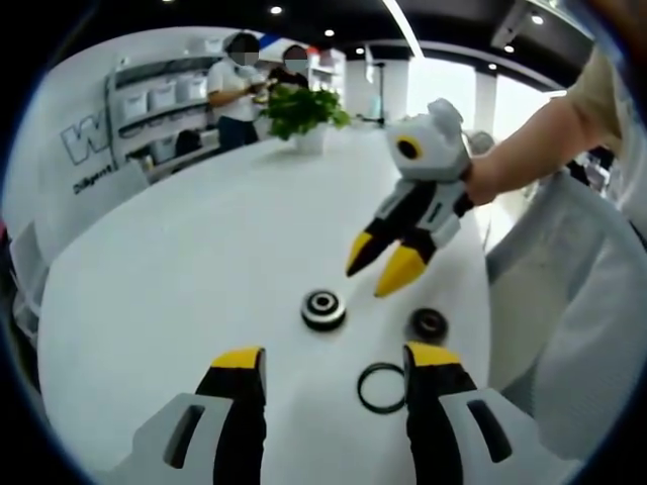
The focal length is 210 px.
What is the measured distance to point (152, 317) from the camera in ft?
0.626

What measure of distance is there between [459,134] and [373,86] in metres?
5.203

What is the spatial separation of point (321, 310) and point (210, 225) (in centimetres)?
29.7

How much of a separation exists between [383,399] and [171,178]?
1.068 metres

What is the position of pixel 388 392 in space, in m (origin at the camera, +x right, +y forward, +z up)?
(0.047, 0.143, -0.117)

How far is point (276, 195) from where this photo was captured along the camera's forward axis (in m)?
0.457

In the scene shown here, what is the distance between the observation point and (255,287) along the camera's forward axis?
0.241 m

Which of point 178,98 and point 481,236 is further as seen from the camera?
point 178,98

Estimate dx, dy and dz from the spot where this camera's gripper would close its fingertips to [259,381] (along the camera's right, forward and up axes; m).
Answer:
(-0.036, -0.036, -0.001)

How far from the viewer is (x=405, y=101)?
158.17 inches

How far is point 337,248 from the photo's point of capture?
11.76 inches

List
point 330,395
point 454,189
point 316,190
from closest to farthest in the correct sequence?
point 330,395 < point 454,189 < point 316,190

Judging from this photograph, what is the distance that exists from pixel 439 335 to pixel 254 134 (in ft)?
4.944

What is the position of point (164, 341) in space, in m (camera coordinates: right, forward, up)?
(-0.185, 0.169, -0.103)

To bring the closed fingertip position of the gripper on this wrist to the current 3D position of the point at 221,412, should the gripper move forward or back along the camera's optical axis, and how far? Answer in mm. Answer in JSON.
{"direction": "back", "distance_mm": 65}

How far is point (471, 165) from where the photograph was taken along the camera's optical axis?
18.8cm

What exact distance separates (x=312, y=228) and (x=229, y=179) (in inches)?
16.55

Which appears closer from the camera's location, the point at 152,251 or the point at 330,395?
the point at 330,395

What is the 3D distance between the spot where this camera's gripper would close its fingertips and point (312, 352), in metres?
0.073

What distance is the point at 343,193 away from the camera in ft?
1.488

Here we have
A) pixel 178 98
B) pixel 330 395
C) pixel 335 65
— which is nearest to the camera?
pixel 330 395

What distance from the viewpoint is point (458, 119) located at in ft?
0.476

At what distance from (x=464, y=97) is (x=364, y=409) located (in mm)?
5651

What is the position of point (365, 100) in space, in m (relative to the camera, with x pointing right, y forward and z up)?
(0.793, 4.084, 3.427)

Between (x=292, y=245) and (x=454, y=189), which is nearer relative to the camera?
(x=454, y=189)

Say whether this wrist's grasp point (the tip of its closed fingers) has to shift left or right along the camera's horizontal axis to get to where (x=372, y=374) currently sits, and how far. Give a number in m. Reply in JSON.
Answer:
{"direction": "right", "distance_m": 0.032}

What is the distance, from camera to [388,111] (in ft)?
14.208
